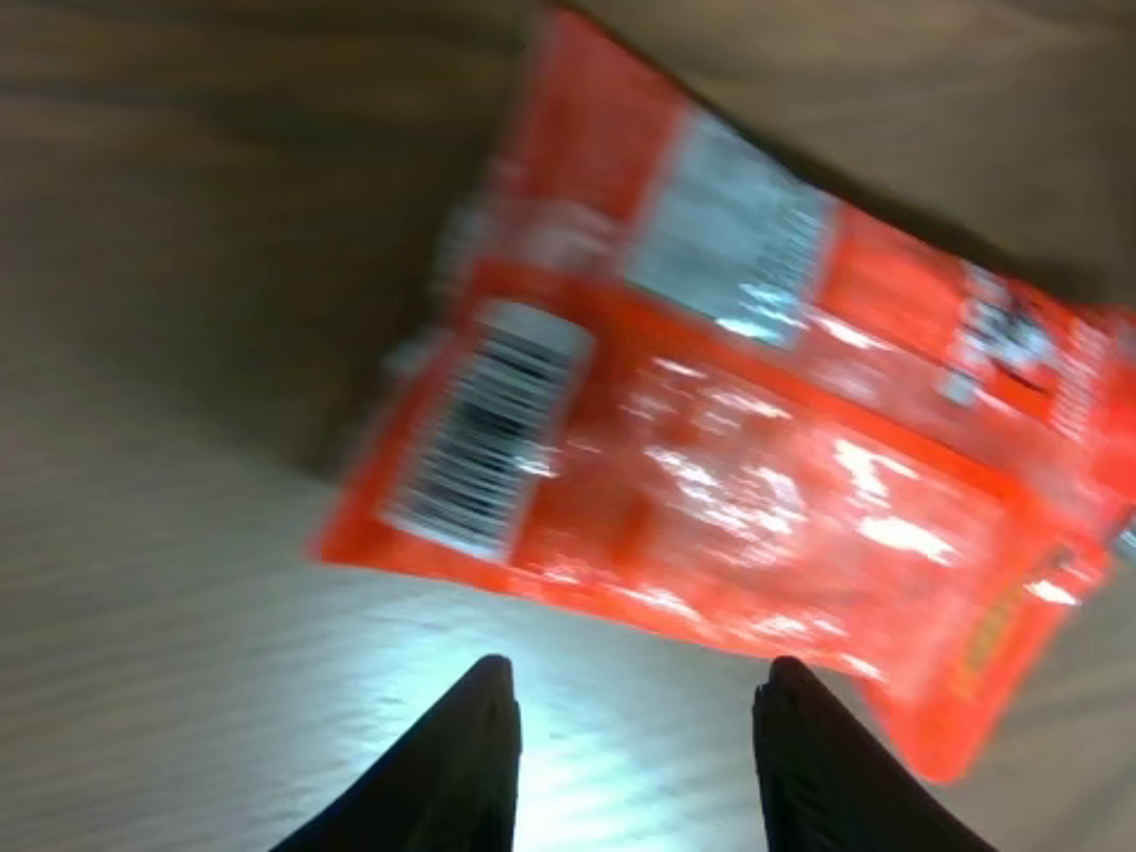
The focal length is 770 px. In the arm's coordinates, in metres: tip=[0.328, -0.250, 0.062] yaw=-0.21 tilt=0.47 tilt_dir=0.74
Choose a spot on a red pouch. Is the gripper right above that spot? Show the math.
Red pouch: at (763, 439)
Going straight down, the gripper lands at: (558, 599)
Offset right in the picture ≈ 0.033 m
Offset up in the picture ≈ 0.029 m
Picture right, in the arm's axes = (cos(yaw), sin(yaw)) = (cos(-0.21), sin(-0.21)) = (0.978, -0.208)
Picture up, in the arm's axes = (-sin(yaw), cos(yaw)) = (0.208, 0.978)
Move = offset right * picture right + offset up * picture up = 0.033 * (0.978, -0.208) + 0.029 * (0.208, 0.978) = (0.038, 0.021) m
Target = tip + move = (0.328, -0.250) + (0.038, 0.021) = (0.366, -0.229) m
Distance to move = sqrt(0.038^2 + 0.021^2) = 0.043 m
Lined up (within 0.02 m)? 0.043 >= 0.02, so no
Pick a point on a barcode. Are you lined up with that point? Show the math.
Barcode: at (465, 493)
Going straight down, the gripper lands at: (558, 599)
Offset right in the picture ≈ -0.017 m
Offset up in the picture ≈ 0.020 m
Picture right, in the arm's axes = (cos(yaw), sin(yaw)) = (cos(-0.21), sin(-0.21)) = (0.978, -0.208)
Picture up, in the arm's axes = (-sin(yaw), cos(yaw)) = (0.208, 0.978)
Move = offset right * picture right + offset up * picture up = -0.017 * (0.978, -0.208) + 0.020 * (0.208, 0.978) = (-0.012, 0.023) m
Target = tip + move = (0.328, -0.250) + (-0.012, 0.023) = (0.316, -0.227) m
Distance to move = sqrt((-0.012)^2 + 0.023^2) = 0.026 m
Lined up (within 0.02 m)? 0.026 >= 0.02, so no
